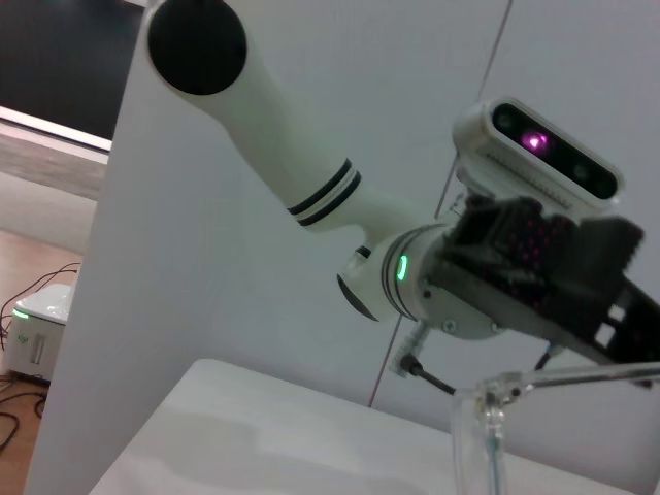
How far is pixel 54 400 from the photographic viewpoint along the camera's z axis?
2.647ft

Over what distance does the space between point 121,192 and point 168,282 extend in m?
0.121

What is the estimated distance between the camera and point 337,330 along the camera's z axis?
0.778 meters

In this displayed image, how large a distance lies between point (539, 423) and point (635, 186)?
31.5cm

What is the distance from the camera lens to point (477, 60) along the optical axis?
715mm

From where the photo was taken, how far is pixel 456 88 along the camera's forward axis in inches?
28.38

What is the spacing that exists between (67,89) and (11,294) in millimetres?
3179

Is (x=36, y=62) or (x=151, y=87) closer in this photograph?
(x=151, y=87)

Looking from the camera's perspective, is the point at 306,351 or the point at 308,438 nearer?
the point at 308,438

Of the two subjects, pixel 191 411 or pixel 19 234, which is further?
pixel 19 234

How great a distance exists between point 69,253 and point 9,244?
35.2cm

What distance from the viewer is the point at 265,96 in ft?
1.370

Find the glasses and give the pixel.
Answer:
[492, 400]

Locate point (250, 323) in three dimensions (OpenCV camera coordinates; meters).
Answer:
(-0.108, 0.092, 0.777)

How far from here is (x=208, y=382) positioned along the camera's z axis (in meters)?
0.698

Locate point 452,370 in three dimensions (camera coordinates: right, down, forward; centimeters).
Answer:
(14.5, 15.2, 78.7)

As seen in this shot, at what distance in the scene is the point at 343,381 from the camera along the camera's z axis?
79.1 centimetres

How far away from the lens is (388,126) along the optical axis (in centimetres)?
72.9
